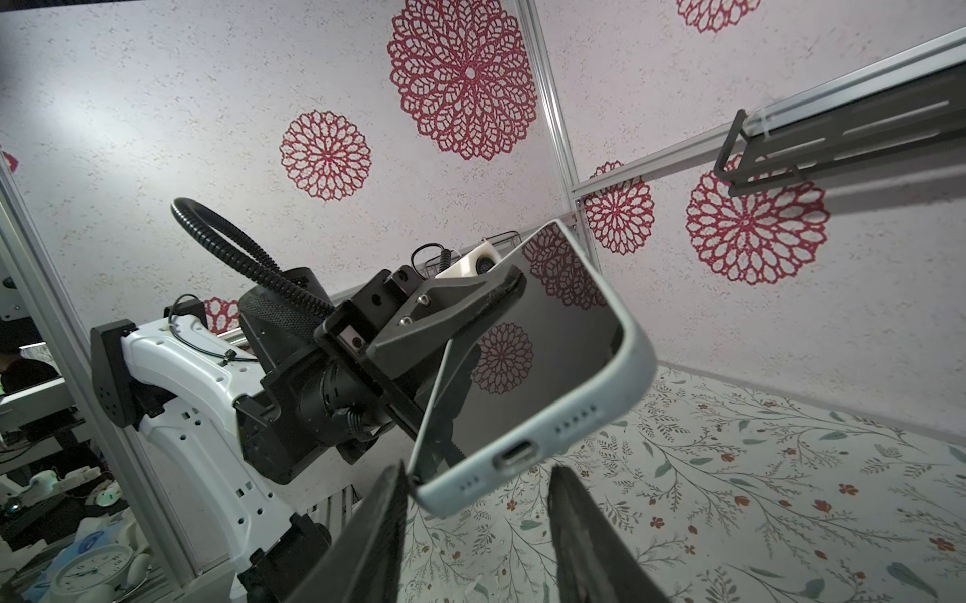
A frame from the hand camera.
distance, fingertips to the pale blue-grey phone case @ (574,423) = 1.6 inches
